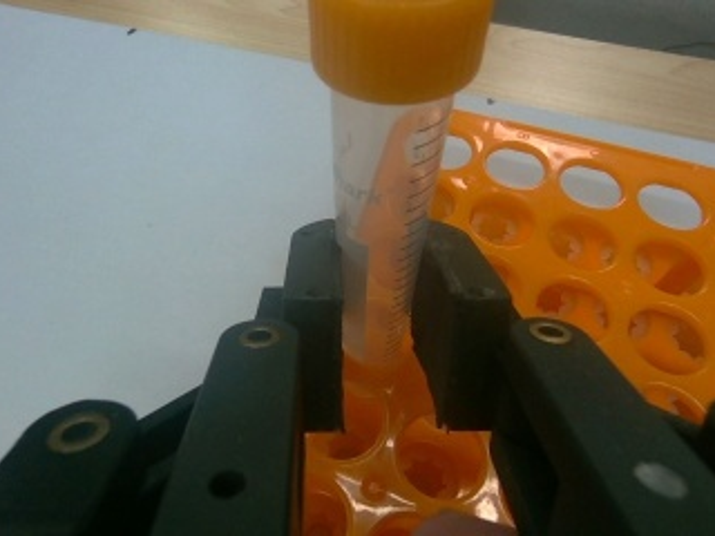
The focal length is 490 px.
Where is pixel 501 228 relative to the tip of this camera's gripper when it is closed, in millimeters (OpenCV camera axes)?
(38, -20, 32)

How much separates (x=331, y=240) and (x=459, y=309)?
3.0cm

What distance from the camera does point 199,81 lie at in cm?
24.6

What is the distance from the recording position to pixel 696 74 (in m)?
0.285

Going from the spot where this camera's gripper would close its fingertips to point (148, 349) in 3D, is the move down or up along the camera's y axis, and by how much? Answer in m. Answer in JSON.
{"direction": "down", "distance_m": 0.020}

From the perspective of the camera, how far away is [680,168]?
15.2 centimetres

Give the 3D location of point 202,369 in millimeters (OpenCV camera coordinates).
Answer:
(-53, 35, 163)

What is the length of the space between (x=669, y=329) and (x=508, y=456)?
75 millimetres

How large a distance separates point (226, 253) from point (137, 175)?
62mm

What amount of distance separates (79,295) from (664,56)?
1.109ft

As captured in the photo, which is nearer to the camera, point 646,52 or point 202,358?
point 202,358

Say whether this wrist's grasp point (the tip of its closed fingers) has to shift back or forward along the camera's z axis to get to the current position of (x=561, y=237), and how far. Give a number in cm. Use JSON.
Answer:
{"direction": "forward", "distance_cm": 2.8}

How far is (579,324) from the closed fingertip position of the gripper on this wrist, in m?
0.054

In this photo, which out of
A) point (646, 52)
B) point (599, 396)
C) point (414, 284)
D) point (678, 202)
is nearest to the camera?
point (599, 396)

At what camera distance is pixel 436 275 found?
0.287 ft

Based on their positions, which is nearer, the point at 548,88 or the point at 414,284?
the point at 414,284

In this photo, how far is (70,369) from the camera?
162mm

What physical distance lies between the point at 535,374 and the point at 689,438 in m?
0.022

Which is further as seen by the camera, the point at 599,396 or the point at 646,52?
the point at 646,52

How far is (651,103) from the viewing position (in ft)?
0.883

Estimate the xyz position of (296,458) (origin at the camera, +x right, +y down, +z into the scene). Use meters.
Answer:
(-0.007, 0.021, 0.054)

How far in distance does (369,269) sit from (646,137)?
20.6 cm

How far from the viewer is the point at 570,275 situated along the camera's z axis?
0.428 feet

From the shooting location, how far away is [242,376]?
66 millimetres

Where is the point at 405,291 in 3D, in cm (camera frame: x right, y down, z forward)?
(0.9, 0.5, 9.4)

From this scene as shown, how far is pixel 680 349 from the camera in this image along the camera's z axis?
0.396 ft

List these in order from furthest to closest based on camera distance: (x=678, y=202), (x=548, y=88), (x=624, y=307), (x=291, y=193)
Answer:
(x=548, y=88) → (x=291, y=193) → (x=678, y=202) → (x=624, y=307)
